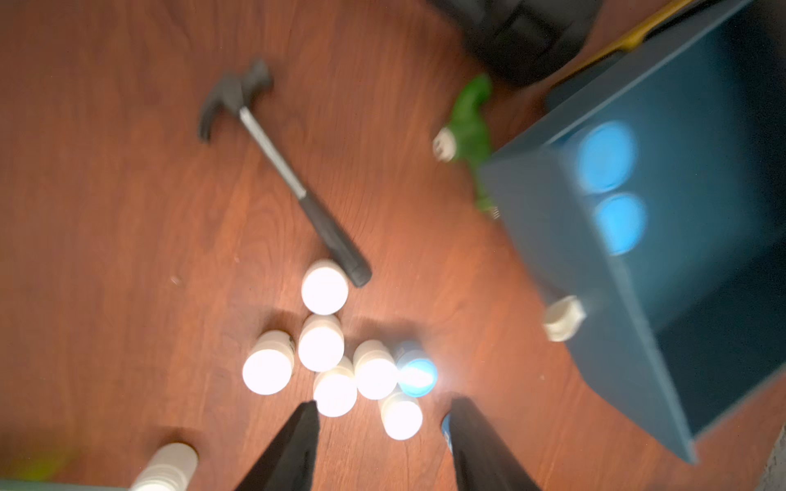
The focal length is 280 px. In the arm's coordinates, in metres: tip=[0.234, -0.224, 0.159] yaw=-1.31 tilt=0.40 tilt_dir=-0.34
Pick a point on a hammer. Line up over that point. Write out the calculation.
Hammer: at (233, 93)
Going straight down, the gripper lands at: (347, 290)
Error right in the picture ≈ -0.076 m
Error up in the picture ≈ 0.140 m
Picture right, in the arm's axes = (cos(yaw), sin(yaw)) = (cos(-1.31), sin(-1.31)) = (0.258, -0.966)
Picture up, in the arm's axes = (-sin(yaw), cos(yaw)) = (0.966, 0.258)
Move = error right × picture right + error up × picture up = -0.076 × (0.258, -0.966) + 0.140 × (0.966, 0.258) = (0.116, 0.110) m
Goal = tip + move = (0.234, -0.224) + (0.116, 0.110) = (0.350, -0.114) m
Distance to move = √(0.116² + 0.110²) = 0.160 m
Already lined up (within 0.02 m)? 0.160 ≥ 0.02, so no
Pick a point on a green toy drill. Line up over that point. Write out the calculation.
Green toy drill: at (462, 142)
Going straight down, the gripper lands at: (347, 290)
Error right in the picture ≈ 0.092 m
Error up in the picture ≈ 0.114 m
Picture right, in the arm's axes = (cos(yaw), sin(yaw)) = (cos(-1.31), sin(-1.31)) = (0.258, -0.966)
Picture up, in the arm's axes = (-sin(yaw), cos(yaw)) = (0.966, 0.258)
Move = error right × picture right + error up × picture up = 0.092 × (0.258, -0.966) + 0.114 × (0.966, 0.258) = (0.134, -0.059) m
Goal = tip + move = (0.234, -0.224) + (0.134, -0.059) = (0.368, -0.283) m
Distance to move = √(0.134² + (-0.059)²) = 0.146 m
Already lined up (within 0.02 m)? 0.146 ≥ 0.02, so no
